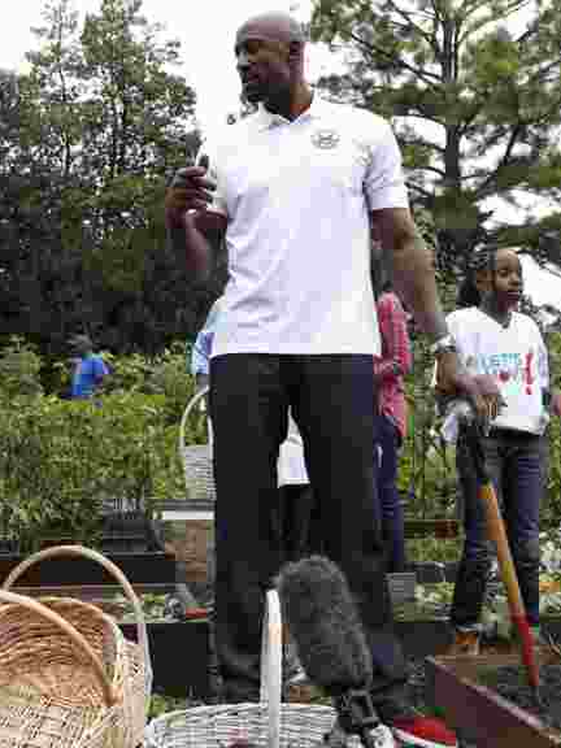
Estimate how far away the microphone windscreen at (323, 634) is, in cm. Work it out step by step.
Endpoints: (302, 558), (347, 692)
Actual span: about 27.9 cm
Apparent span = sqrt((347 - 302)^2 + (692 - 558)^2) = 141 px
Focal length: about 1180 px
Distance = focal length * actual span / apparent span = 1180 * 27.9 / 141 = 233.5 cm
